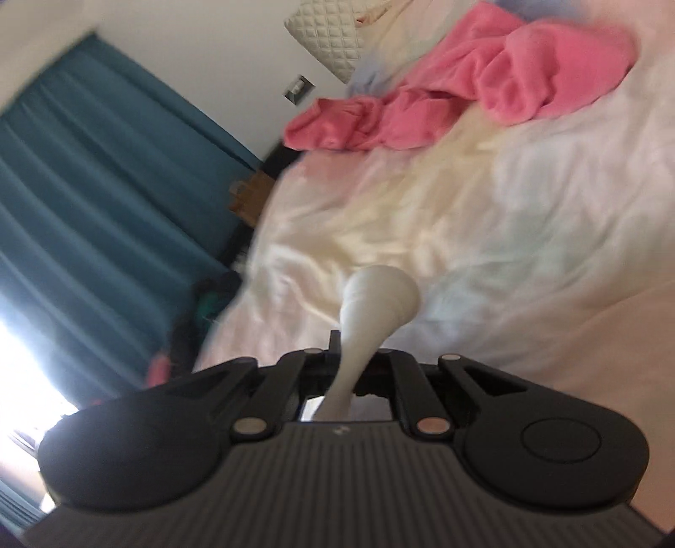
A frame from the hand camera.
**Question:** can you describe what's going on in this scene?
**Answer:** a black gripper is in the foreground, with a smooth white object showing between its jaws. behind it is a bed with pale, multicolored bedding and a crumpled pink cloth on top. a blue curtain hangs on the left with bright light coming in beside it, and the whole view is tilted.

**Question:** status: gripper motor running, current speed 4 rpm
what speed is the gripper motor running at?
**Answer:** 4 rpm

**Question:** Say which is nearer to the lens: the white-sheeted bed near x=527, y=235 or the spot near x=464, y=101.
**Answer:** The white-sheeted bed

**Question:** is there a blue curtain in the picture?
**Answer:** yes, a blue curtain hangs on the left side.

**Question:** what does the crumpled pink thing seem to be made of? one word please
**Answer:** fabric

